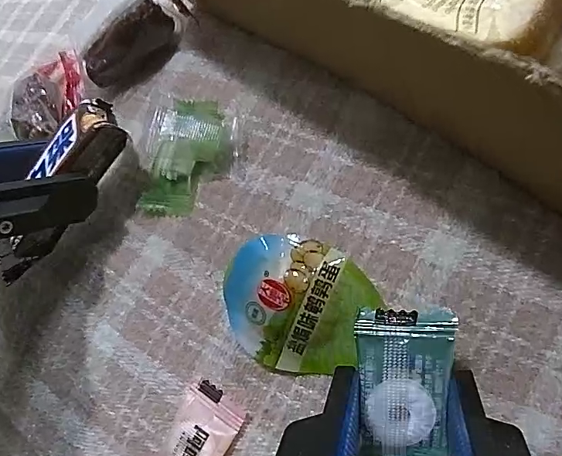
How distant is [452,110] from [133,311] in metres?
0.129

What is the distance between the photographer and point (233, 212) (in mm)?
170

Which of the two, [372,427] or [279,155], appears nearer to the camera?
[372,427]

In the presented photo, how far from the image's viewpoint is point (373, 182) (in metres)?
0.153

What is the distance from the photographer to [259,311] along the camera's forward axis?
13.3 cm

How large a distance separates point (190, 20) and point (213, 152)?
3.44 inches

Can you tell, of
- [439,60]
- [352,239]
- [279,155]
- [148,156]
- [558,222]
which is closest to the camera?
[439,60]

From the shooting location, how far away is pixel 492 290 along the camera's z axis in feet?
0.417

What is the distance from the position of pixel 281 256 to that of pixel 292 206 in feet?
0.105

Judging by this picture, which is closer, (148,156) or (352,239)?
(352,239)

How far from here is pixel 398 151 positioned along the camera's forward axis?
0.505 ft

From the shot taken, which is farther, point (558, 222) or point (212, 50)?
point (212, 50)

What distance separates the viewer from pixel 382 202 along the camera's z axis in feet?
0.491

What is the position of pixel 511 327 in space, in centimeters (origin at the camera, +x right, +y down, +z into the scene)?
(6.4, 2.8, 12.1)

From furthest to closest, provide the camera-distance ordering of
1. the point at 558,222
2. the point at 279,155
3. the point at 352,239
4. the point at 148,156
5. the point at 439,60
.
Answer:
the point at 148,156, the point at 279,155, the point at 352,239, the point at 558,222, the point at 439,60

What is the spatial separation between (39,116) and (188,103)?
84 millimetres

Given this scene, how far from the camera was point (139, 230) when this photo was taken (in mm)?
183

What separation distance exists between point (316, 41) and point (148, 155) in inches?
3.39

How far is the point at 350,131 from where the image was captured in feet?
0.537

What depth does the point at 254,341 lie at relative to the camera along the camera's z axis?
13.6 centimetres

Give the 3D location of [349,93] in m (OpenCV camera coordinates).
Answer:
(0.023, -0.050, 0.170)

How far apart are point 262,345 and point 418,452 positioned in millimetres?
54

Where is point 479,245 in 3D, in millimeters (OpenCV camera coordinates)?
(59, 5, 133)
